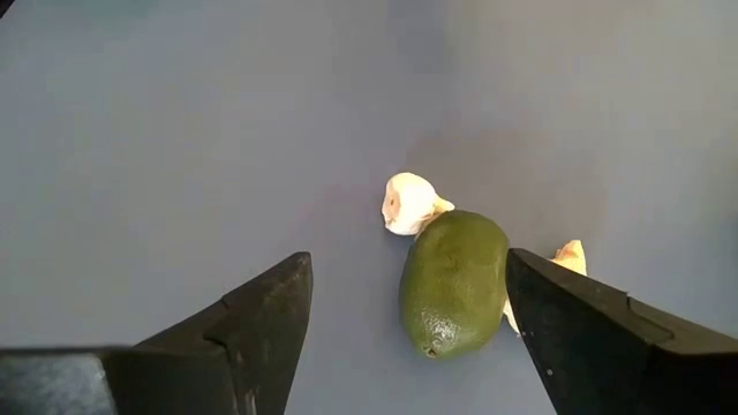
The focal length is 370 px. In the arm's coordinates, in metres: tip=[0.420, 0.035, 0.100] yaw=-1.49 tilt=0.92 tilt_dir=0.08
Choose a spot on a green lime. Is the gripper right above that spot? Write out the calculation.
Green lime: pixel (452, 283)
Where the gripper would land: (390, 342)
Error right in the picture ≈ 0.024 m
Error up in the picture ≈ 0.014 m
Picture right, in the arm's axes = (cos(yaw), sin(yaw)) = (cos(-1.49), sin(-1.49)) = (0.081, -0.997)
Picture up, in the arm's axes = (-sin(yaw), cos(yaw)) = (0.997, 0.081)
Move = error right · picture right + error up · picture up = 0.024 · (0.081, -0.997) + 0.014 · (0.997, 0.081) = (0.016, -0.023) m
Goal = tip + move = (0.420, 0.035) + (0.016, -0.023) = (0.436, 0.012) m
Distance to move = √(0.016² + (-0.023)²) = 0.028 m
Lined up (within 0.02 m)? 0.028 ≥ 0.02, so no
